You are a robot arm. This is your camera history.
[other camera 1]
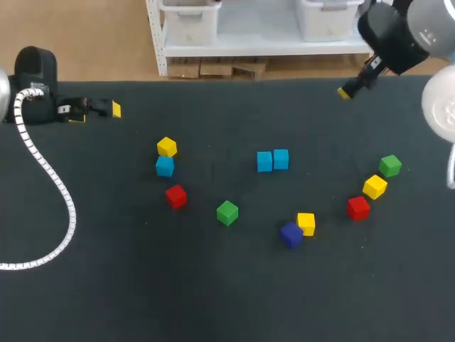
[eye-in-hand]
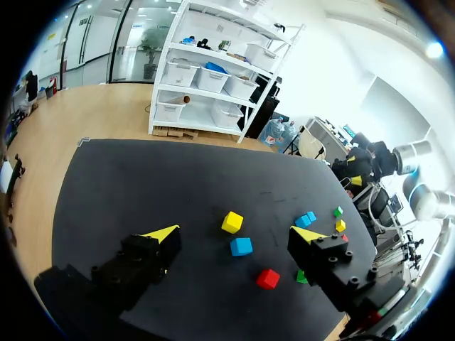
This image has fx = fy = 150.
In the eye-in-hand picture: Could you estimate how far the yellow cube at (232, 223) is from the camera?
0.277 m.

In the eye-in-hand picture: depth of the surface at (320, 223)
0.424 m.

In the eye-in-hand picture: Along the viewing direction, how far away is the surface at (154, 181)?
0.295 m.

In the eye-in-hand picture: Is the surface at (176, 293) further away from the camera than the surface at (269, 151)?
No.

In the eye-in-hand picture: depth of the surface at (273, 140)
2.139 m.

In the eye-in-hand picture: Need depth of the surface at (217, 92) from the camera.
1.309 m.

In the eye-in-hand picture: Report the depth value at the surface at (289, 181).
0.505 m.

